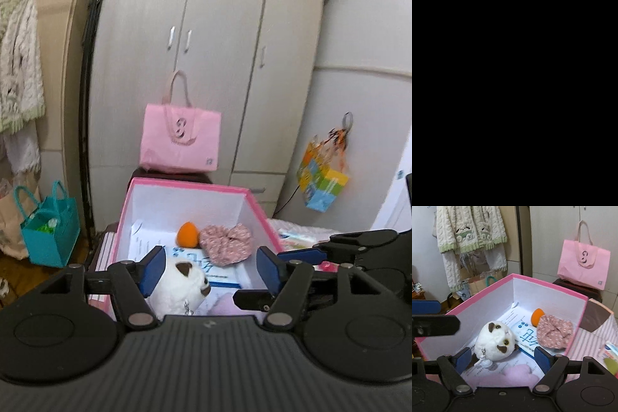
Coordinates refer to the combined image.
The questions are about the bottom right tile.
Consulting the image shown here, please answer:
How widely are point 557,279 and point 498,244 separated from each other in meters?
0.602

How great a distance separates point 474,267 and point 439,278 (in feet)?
1.425

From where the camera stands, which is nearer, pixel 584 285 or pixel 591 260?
pixel 591 260

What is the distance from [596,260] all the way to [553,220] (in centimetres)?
38.6

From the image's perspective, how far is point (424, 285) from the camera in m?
1.244

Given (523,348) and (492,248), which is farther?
(492,248)

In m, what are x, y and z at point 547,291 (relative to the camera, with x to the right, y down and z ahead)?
(0.081, -0.043, 0.324)

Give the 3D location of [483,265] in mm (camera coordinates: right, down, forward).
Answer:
(-337, -482, 1398)

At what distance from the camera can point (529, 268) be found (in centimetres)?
126.7

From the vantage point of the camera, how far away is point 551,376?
0.215 feet

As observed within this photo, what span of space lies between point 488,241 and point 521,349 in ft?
3.203

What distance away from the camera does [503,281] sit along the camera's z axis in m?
0.338

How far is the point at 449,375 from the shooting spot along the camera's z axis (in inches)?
2.41

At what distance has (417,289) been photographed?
3.101 ft

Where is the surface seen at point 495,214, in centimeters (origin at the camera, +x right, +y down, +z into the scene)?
(-13.0, -76.5, 88.4)

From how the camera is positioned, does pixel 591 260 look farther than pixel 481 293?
Yes

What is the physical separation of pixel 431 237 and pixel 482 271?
28.76 inches

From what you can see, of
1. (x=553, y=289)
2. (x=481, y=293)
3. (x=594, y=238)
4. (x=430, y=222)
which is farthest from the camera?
(x=430, y=222)

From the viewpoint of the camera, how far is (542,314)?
32.1 cm

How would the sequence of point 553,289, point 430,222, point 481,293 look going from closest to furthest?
point 481,293 < point 553,289 < point 430,222

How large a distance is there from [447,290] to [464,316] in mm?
1485

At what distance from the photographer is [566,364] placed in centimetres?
8.1

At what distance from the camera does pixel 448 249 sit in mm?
766
